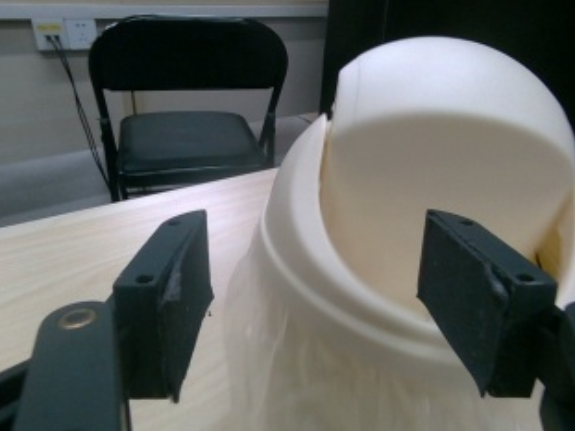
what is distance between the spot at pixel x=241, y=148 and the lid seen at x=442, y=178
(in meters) It comes to 0.990 m.
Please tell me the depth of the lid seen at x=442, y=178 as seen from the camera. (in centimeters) Estimated at 15.0 cm.
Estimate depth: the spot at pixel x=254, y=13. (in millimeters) Estimated at 1517 mm.
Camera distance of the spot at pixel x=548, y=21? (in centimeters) Roughly 116.1 cm from the viewpoint.
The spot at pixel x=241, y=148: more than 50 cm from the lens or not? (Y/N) Y.
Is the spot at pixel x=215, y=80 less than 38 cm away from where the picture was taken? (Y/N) N.
